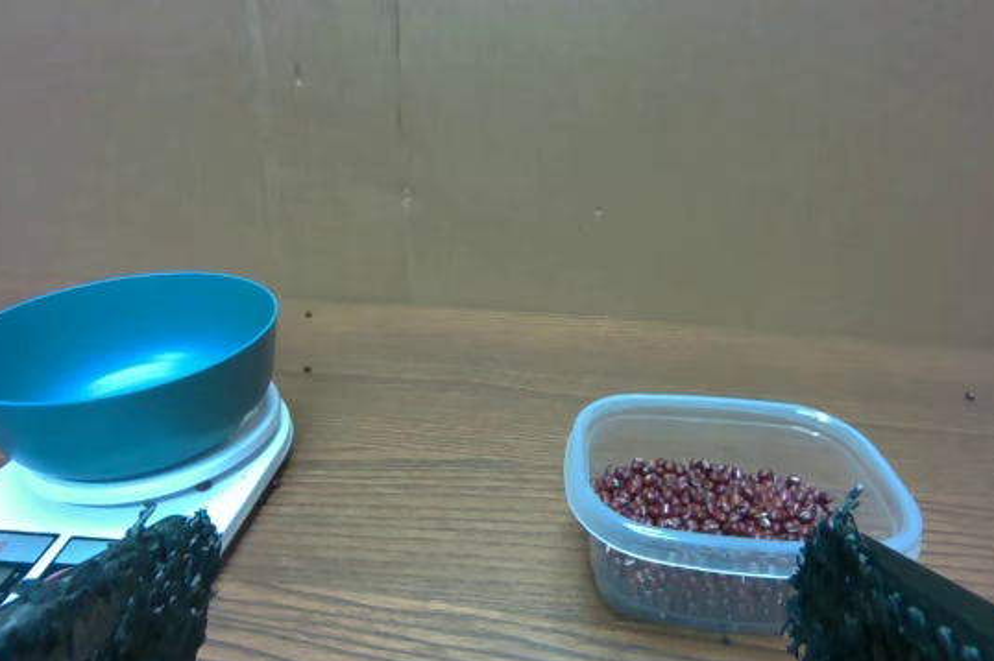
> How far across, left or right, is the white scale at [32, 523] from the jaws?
25.3 cm left
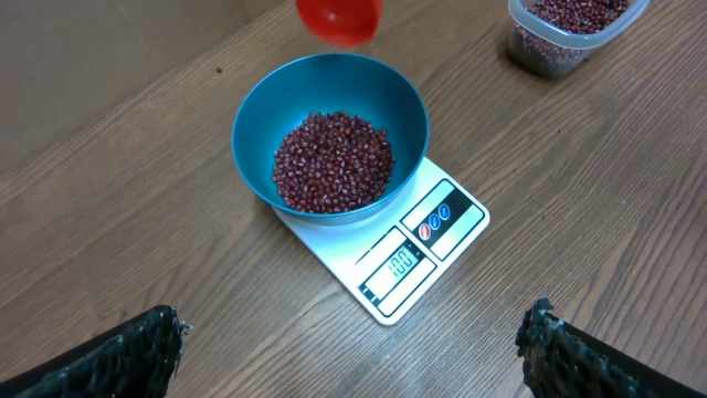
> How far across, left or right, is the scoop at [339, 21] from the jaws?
1.2 cm left
